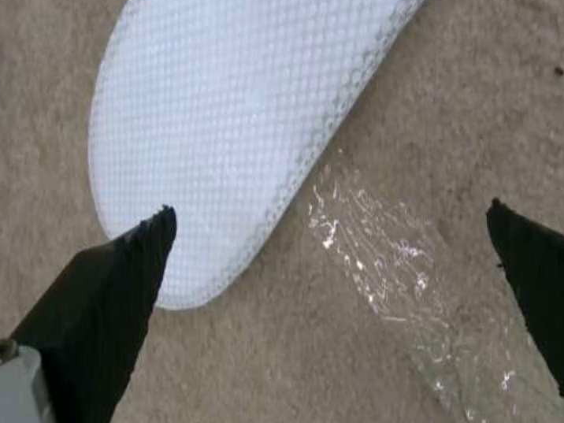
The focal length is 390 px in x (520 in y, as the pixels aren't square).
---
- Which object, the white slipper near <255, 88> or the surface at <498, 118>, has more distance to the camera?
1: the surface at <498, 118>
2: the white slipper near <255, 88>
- 2
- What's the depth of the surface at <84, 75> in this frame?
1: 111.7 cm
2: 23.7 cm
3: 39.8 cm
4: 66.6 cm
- 2
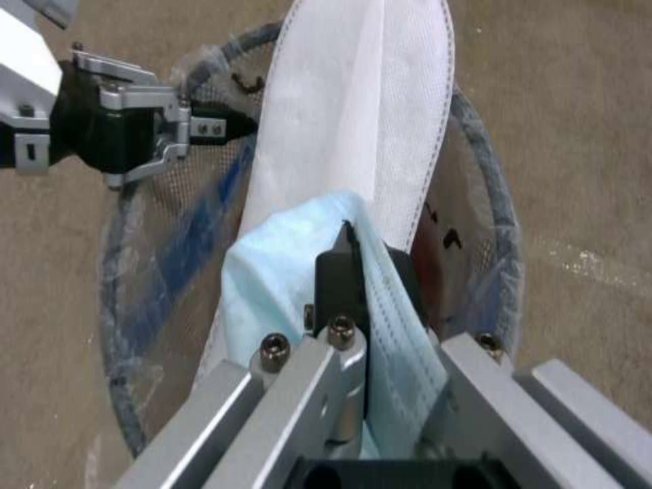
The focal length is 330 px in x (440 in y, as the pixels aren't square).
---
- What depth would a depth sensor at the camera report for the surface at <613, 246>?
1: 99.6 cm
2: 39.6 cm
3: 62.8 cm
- 3
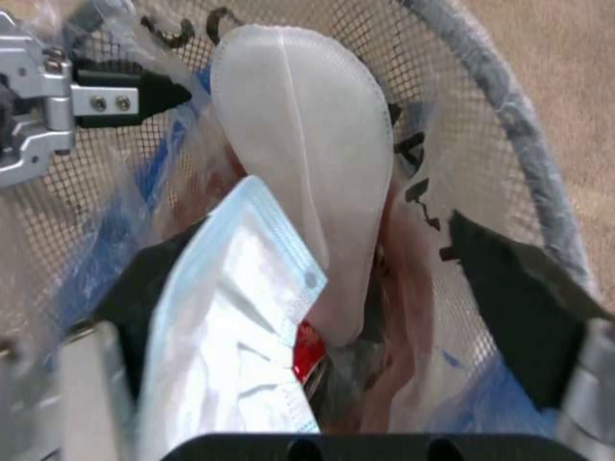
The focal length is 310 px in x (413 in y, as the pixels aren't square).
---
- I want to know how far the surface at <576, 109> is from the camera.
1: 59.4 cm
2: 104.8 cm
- 1
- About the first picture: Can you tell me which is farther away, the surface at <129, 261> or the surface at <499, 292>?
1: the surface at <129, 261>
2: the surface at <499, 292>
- 2
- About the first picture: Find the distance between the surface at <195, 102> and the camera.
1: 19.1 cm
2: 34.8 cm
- 1
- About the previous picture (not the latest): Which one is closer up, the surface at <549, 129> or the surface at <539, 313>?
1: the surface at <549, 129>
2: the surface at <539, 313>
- 2
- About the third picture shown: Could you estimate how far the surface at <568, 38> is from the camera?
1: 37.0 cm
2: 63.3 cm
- 2
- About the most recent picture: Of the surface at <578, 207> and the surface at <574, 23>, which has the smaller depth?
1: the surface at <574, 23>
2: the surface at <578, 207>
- 2
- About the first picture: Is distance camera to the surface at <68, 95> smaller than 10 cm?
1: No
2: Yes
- 1
